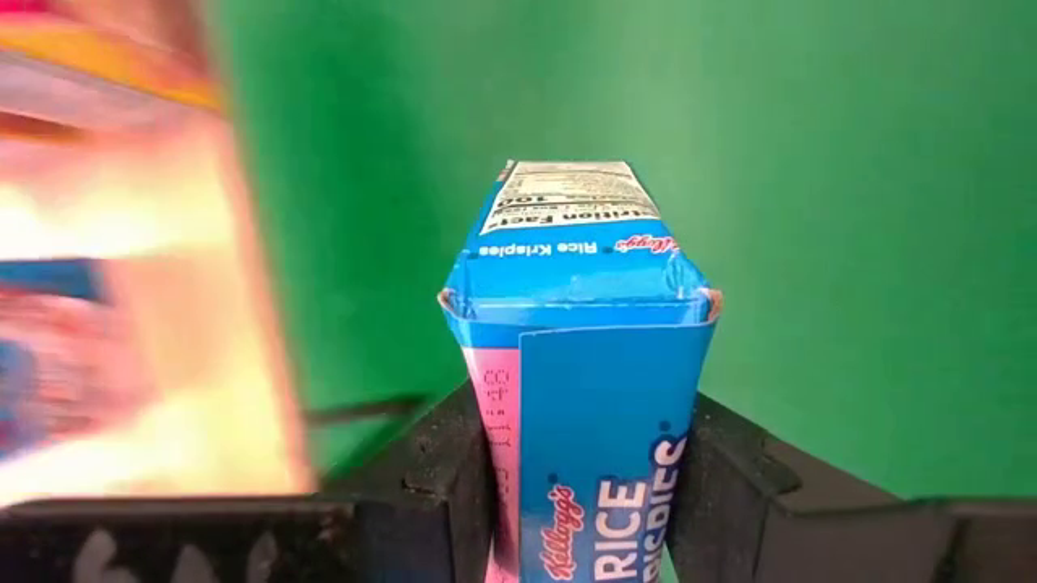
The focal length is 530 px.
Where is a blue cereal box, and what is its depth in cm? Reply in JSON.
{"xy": [580, 302], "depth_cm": 6.6}
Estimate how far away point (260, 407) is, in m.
0.381
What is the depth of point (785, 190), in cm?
30.5
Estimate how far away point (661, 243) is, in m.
0.074
